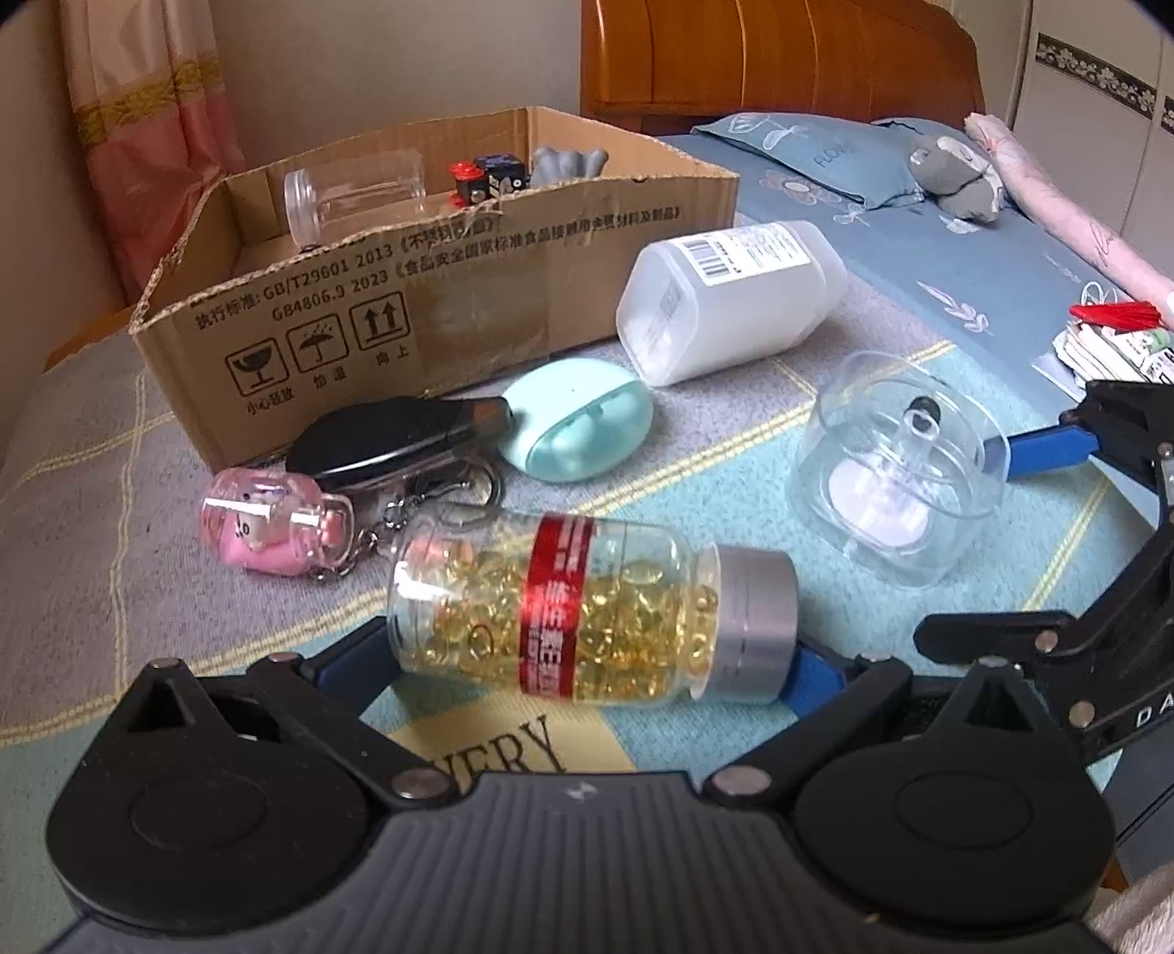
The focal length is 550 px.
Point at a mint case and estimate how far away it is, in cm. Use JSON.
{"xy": [580, 419], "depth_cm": 18.1}
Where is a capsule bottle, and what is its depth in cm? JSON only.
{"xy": [588, 610], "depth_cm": 11.1}
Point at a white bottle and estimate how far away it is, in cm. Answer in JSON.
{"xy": [727, 301], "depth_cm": 18.0}
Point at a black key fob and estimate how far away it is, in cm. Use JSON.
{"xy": [382, 441], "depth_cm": 17.3}
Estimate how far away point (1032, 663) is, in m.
0.10
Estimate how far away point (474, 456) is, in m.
0.18
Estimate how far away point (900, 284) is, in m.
0.55
